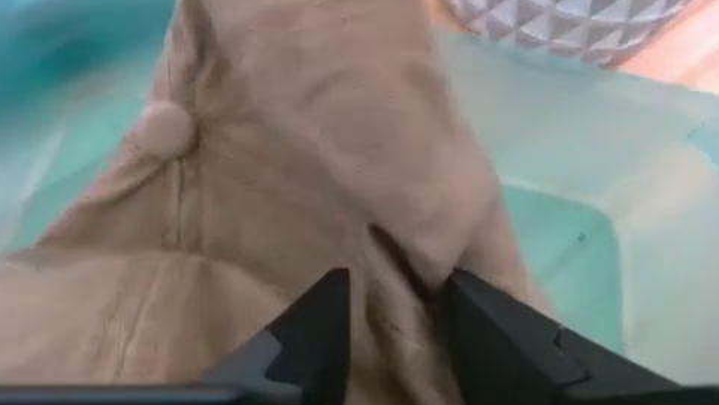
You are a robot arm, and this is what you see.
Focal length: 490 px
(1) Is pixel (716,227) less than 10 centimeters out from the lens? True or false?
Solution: False
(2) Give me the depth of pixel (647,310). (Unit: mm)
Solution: Around 195 millimeters
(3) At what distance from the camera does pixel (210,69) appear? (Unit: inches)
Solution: Around 5.1 inches
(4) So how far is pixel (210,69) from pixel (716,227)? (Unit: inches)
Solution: Around 8.9 inches
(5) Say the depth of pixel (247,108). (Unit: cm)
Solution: Around 12.6 centimeters
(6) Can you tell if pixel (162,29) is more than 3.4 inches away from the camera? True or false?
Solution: True
